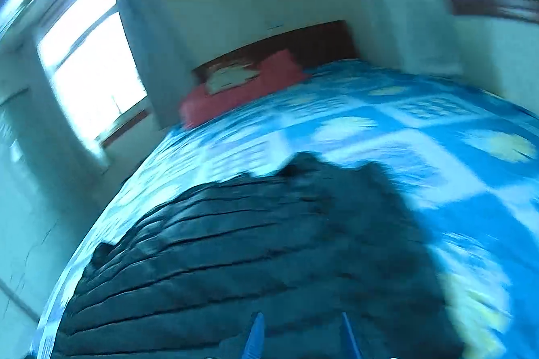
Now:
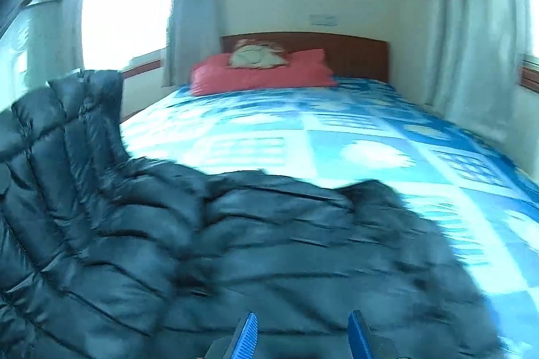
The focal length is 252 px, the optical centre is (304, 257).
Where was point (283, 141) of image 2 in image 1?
[264, 145]
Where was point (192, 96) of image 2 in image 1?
[187, 131]
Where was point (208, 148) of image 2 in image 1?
[207, 170]
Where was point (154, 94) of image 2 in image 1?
[153, 140]
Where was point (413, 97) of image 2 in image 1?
[384, 62]
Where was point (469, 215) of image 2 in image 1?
[425, 148]
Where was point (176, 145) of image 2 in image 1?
[182, 178]
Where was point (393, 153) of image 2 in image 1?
[357, 121]
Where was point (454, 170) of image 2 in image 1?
[415, 115]
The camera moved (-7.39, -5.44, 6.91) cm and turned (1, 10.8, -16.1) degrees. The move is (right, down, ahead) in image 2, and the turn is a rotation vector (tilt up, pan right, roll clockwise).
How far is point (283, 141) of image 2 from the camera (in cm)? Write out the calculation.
In image 1: (264, 145)
Lens distortion: too large to triangulate
Depth ≈ 44.6 cm
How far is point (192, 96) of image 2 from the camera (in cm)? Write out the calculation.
In image 1: (187, 131)
Lens distortion: too large to triangulate
Depth ≈ 98.8 cm
